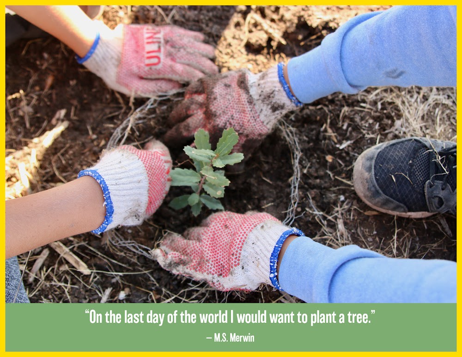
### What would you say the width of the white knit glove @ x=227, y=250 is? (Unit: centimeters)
10.4

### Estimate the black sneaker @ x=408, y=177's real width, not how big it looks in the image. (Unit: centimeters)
11.8

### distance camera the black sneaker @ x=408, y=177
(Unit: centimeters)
75.7

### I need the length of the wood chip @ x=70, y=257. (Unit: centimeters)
7.2

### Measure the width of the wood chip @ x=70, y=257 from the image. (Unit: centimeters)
1.4

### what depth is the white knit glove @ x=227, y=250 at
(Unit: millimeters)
685

